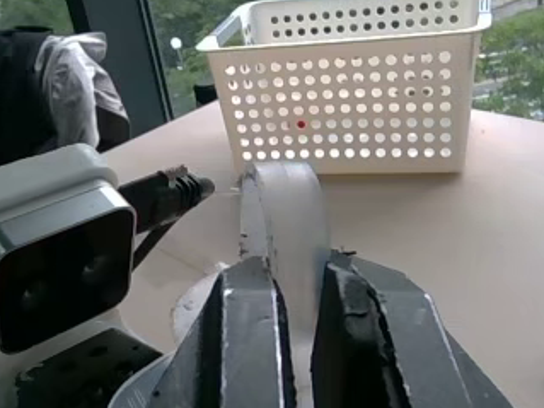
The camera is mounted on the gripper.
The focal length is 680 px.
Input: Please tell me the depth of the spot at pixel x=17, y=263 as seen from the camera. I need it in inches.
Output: 7
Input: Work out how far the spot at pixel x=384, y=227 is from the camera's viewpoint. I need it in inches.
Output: 22
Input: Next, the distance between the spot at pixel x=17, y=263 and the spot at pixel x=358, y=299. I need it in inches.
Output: 5
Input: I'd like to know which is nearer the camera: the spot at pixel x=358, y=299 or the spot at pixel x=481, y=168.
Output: spot at pixel x=358, y=299
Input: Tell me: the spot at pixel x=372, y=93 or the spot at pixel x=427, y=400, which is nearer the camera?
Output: spot at pixel x=427, y=400
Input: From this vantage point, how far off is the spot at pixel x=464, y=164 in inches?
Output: 24
